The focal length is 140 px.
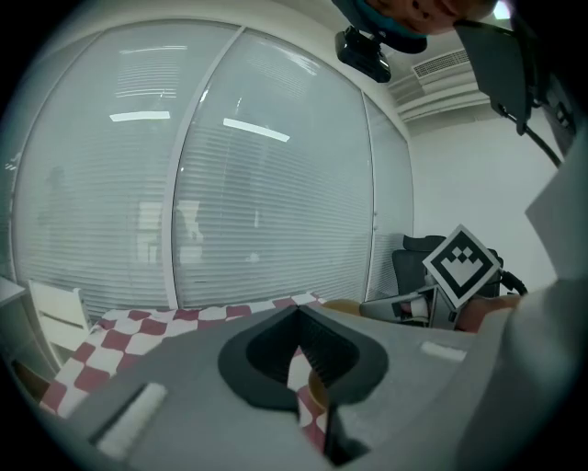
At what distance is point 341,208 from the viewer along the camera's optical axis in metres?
0.701

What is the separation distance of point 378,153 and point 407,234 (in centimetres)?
93.5

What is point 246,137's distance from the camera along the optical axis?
0.444 metres

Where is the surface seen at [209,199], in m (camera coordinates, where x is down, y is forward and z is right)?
(-0.122, 0.407, -0.279)

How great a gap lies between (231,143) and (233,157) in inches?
2.21

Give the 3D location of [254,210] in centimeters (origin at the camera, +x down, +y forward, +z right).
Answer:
(-9.4, 48.5, -14.7)

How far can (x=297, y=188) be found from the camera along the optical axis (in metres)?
0.565

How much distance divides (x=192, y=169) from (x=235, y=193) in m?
0.168

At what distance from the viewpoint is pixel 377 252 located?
0.920 metres

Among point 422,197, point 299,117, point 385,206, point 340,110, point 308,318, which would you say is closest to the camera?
point 308,318

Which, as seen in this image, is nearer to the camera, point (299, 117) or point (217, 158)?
point (217, 158)

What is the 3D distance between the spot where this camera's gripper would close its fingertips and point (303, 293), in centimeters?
52.0

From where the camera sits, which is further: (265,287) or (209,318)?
(265,287)

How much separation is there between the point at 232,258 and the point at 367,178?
3.005ft

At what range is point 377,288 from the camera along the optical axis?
975mm

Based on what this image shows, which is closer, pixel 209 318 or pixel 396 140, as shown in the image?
pixel 209 318

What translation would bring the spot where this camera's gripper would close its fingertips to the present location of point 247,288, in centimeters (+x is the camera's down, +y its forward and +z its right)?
(14.2, 37.6, -18.5)

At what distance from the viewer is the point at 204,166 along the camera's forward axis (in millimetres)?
386

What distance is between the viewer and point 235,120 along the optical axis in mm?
414

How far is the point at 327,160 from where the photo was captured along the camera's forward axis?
0.638 metres

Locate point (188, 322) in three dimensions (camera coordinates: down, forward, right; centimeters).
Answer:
(24.7, 30.1, -30.3)

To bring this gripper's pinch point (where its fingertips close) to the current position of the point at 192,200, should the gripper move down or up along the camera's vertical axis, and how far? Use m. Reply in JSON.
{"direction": "up", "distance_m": 0.170}

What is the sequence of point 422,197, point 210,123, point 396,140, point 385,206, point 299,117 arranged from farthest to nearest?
1. point 422,197
2. point 396,140
3. point 385,206
4. point 299,117
5. point 210,123

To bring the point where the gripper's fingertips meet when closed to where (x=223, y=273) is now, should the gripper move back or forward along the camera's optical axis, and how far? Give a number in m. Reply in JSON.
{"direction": "forward", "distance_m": 0.332}

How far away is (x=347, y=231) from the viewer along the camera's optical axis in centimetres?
73.6

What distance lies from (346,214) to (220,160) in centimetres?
64.4

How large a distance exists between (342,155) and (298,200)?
1.351 ft
